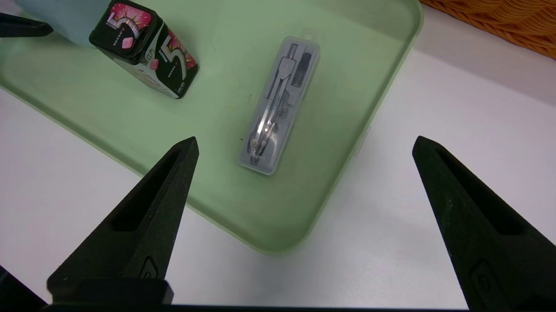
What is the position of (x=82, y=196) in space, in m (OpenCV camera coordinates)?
(-0.190, 0.038, 0.268)

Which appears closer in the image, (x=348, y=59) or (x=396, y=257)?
(x=396, y=257)

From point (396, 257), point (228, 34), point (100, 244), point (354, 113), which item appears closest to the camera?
point (100, 244)

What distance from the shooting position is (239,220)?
0.25 meters

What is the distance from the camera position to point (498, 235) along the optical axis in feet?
0.23

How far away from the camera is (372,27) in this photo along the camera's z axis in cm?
26.5

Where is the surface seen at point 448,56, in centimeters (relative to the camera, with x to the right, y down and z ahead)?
(15.3, -9.3, 25.5)

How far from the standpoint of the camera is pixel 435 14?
0.866 ft

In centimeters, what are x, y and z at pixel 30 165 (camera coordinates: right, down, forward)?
(-25.1, 0.8, 28.0)

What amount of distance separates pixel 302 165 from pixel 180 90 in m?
0.13

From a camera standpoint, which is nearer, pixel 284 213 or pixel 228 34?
pixel 284 213

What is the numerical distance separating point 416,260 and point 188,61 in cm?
25.8

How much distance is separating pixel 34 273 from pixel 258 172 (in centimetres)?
22.9

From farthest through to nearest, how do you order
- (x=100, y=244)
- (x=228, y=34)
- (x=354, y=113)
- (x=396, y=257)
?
(x=228, y=34) > (x=354, y=113) > (x=396, y=257) > (x=100, y=244)

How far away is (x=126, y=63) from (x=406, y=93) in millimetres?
231

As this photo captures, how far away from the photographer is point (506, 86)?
244 millimetres

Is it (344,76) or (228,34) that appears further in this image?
(228,34)

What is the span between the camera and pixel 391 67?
25.6 cm

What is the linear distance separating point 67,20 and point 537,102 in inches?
16.43

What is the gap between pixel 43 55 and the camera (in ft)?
0.99

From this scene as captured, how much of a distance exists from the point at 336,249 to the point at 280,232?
49 millimetres

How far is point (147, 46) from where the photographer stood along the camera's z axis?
202mm

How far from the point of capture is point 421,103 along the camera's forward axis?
249 mm
